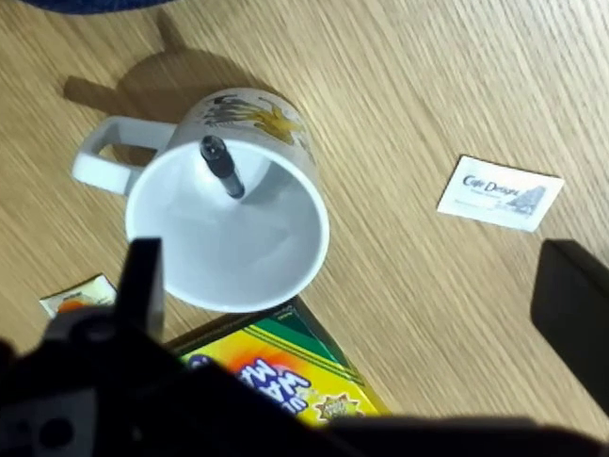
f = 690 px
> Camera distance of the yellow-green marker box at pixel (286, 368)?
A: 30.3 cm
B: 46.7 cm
B: 46.7 cm
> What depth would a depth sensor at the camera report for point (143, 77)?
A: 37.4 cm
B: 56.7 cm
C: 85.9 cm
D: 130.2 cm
A: 37.4 cm
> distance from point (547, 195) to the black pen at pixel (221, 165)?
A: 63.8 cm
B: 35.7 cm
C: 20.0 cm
C: 20.0 cm
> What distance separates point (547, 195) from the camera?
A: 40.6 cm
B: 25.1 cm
A: 40.6 cm
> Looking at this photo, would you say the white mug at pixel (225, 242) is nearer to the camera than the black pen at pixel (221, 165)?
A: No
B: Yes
A: No
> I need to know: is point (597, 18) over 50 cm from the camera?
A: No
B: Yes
A: No
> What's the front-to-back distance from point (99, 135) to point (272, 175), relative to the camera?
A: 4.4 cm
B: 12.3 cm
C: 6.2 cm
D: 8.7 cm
C: 6.2 cm
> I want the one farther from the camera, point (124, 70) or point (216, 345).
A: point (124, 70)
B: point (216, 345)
B: point (216, 345)
